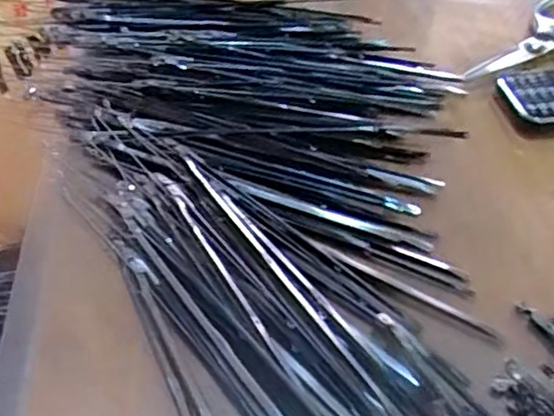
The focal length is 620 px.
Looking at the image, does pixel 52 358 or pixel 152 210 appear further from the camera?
pixel 152 210

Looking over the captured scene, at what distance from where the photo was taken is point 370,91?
414 mm

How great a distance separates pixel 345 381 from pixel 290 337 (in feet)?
0.102

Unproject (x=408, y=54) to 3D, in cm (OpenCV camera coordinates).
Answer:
(9.6, -11.2, 45.4)

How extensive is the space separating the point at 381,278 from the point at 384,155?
96 mm

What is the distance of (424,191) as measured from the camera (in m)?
0.363

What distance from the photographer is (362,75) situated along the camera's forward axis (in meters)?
0.424

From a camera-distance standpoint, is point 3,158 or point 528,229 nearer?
point 528,229

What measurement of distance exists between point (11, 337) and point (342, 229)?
175 millimetres

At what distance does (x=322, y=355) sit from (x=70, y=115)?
219 millimetres

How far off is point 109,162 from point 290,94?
4.89 inches

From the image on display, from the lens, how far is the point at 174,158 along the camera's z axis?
13.79 inches

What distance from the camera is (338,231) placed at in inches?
13.29

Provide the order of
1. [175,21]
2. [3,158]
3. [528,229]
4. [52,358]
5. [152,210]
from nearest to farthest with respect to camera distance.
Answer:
[52,358] < [152,210] < [528,229] < [175,21] < [3,158]

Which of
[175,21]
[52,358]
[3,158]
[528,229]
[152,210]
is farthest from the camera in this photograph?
[3,158]

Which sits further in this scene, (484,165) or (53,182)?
(484,165)

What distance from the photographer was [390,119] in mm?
406

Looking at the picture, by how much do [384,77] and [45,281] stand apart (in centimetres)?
26.0

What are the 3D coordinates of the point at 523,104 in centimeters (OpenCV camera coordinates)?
(16.3, -6.9, 41.6)

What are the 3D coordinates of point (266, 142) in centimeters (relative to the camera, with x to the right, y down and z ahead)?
(-0.7, -4.0, 37.2)

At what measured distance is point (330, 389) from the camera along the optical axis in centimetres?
27.2

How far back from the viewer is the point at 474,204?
14.31 inches

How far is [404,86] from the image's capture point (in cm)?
42.6
